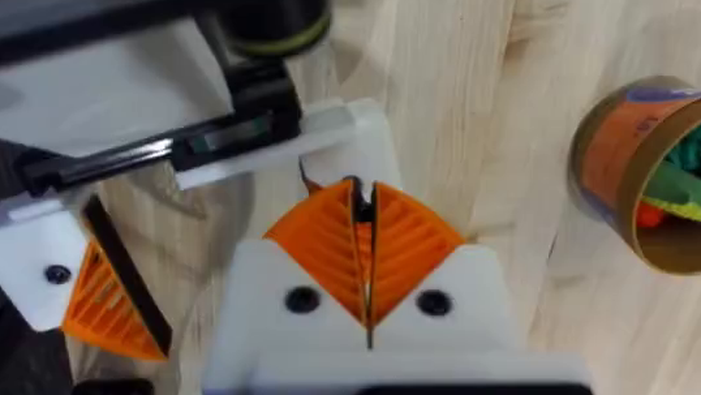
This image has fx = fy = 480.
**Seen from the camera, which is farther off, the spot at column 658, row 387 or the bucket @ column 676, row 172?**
spot at column 658, row 387

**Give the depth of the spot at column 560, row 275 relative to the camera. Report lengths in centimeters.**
48.5

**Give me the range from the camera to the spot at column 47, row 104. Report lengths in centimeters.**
11.3

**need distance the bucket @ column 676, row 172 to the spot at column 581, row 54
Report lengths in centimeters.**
11.9

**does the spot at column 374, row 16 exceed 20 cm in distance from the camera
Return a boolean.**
true

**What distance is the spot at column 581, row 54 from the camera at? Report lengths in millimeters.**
385

